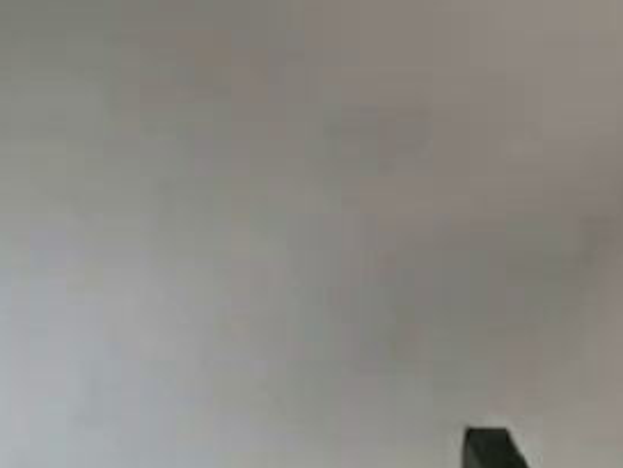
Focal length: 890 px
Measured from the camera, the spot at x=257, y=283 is 38.9cm away.
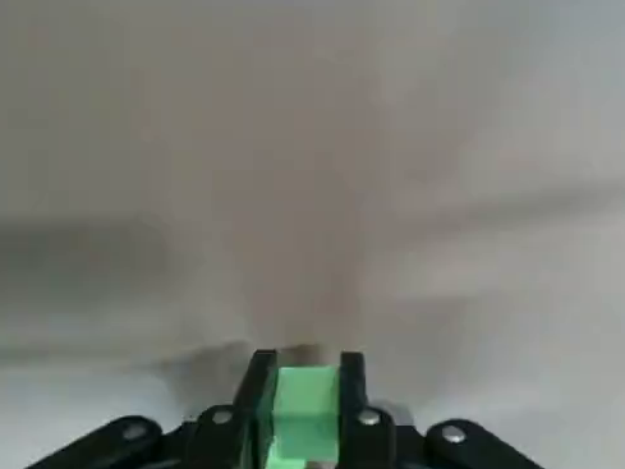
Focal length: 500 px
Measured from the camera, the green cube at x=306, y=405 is 13.4cm away.
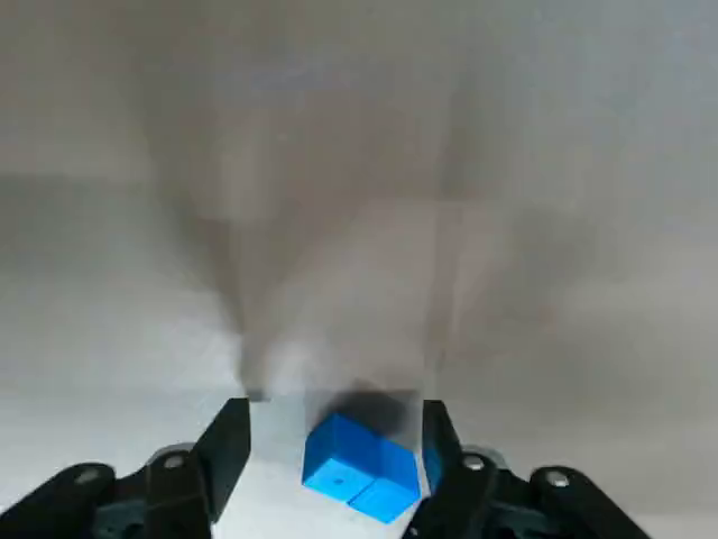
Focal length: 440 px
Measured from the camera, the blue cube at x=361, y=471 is 14.7cm away.
